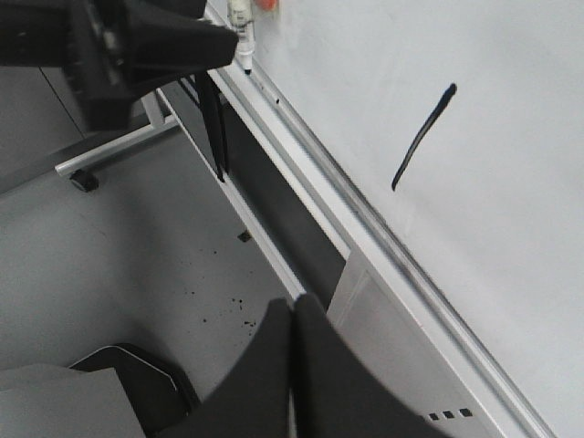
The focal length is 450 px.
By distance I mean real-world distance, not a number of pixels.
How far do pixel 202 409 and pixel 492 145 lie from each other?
15.6 centimetres

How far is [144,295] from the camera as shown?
1.131 metres

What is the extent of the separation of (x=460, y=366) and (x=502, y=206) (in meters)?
0.152

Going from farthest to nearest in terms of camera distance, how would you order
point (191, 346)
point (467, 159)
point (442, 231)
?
point (191, 346)
point (442, 231)
point (467, 159)

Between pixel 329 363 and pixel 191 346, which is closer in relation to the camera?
pixel 329 363

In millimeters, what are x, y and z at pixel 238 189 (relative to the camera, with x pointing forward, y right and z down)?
(720, -92, -33)

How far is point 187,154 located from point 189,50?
1.139 metres

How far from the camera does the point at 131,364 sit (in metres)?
0.957

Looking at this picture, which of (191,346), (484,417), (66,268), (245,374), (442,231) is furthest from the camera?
(66,268)

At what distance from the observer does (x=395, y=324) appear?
0.375m

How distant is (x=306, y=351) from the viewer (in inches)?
3.35

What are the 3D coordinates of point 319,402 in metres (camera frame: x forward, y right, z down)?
(0.068, 0.004, 0.029)

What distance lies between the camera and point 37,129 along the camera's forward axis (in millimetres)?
1100

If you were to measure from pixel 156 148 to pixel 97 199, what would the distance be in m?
0.226

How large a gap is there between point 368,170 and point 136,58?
146 millimetres

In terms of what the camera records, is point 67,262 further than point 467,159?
Yes

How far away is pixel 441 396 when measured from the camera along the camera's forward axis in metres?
0.363

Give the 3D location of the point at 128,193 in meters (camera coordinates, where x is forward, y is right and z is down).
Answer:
(1.273, -0.475, -0.044)

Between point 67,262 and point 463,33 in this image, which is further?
point 67,262

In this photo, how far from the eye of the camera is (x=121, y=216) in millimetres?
1239

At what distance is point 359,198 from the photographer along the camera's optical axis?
308mm

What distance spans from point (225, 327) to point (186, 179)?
1.483ft

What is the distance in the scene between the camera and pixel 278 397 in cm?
7.0
